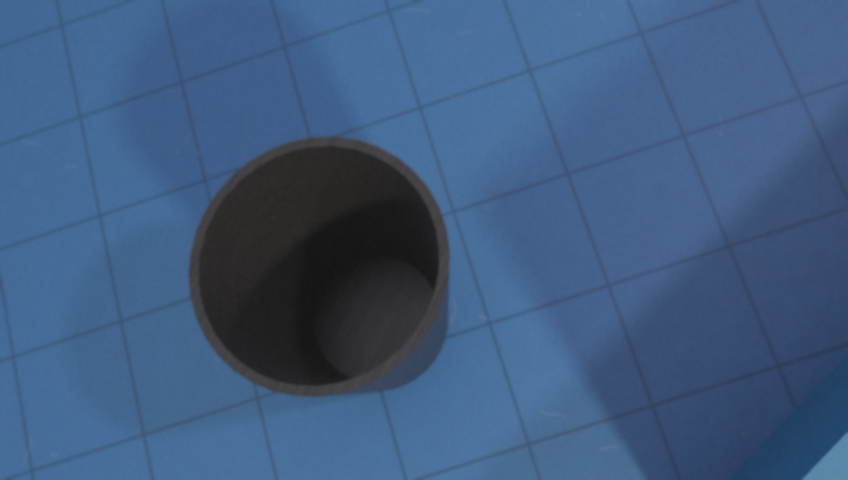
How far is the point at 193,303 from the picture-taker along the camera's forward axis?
272 mm

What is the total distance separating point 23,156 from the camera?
396 mm

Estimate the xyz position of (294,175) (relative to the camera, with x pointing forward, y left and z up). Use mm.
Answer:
(292, 40, 20)

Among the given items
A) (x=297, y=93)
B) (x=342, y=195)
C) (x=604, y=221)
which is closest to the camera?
(x=342, y=195)

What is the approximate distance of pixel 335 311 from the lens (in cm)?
35.5

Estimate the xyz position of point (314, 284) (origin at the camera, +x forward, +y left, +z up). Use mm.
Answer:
(351, 40, -16)

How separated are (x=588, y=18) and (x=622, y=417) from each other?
0.156m

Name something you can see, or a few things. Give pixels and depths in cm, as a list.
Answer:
- cup (323,270): 35.1 cm

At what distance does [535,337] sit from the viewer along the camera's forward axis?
1.133 ft

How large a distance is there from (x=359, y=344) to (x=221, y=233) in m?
0.085

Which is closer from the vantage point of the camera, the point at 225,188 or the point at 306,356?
the point at 225,188

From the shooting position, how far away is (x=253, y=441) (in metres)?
0.350

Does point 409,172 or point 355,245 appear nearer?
point 409,172

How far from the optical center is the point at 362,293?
35.5 centimetres

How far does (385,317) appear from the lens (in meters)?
0.351

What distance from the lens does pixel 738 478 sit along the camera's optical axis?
11.83 inches

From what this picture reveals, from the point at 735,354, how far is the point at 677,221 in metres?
0.052

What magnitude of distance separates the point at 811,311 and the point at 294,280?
0.598 ft
